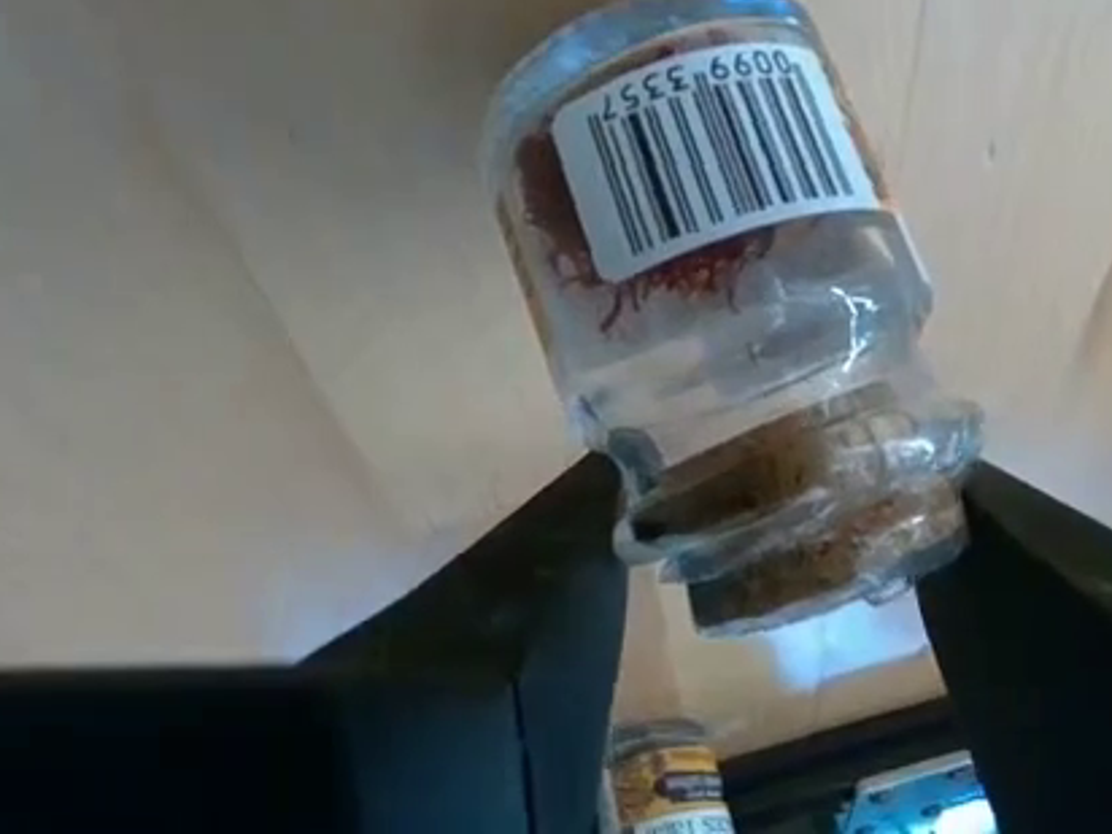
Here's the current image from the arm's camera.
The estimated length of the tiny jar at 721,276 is 6cm.
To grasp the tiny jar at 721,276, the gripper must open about 4cm.
